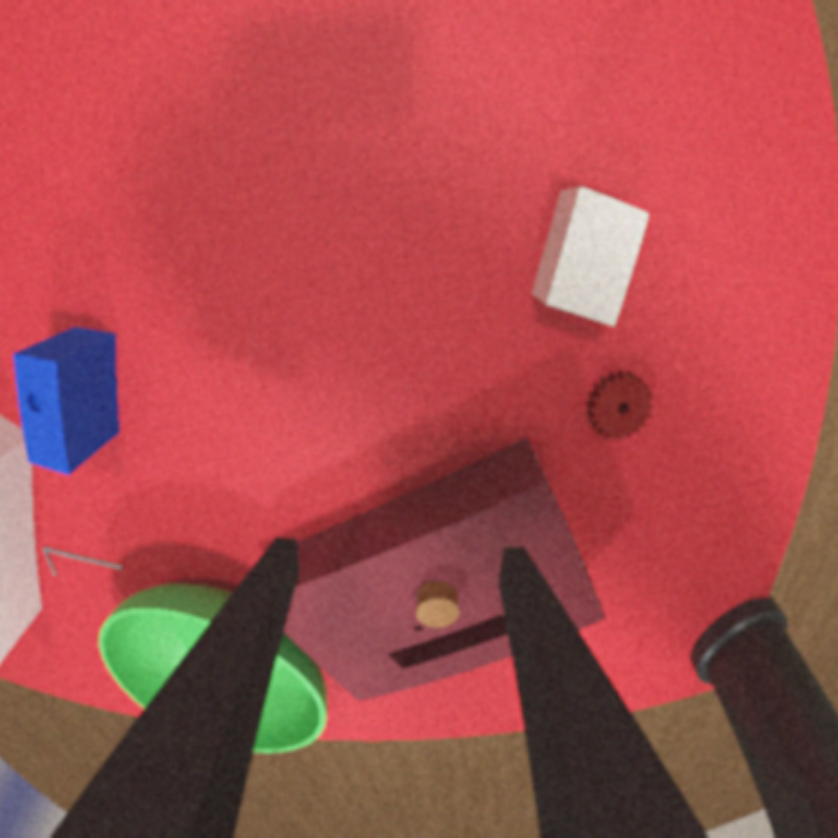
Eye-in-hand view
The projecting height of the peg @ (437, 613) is 1.2 centimeters.
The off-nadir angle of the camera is 23 deg.
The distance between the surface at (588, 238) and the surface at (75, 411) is 25.0 centimeters.
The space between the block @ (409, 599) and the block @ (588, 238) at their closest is 7.0 centimeters.
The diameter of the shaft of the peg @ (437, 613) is 2.0 centimeters.
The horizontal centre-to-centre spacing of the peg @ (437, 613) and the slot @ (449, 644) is 3.9 centimeters.
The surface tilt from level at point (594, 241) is 0 deg.
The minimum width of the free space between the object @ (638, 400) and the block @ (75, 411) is 25.3 centimeters.
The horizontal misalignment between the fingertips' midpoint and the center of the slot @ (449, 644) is 12.0 centimeters.
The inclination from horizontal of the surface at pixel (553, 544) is 0 deg.
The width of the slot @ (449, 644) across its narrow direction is 1.8 centimeters.
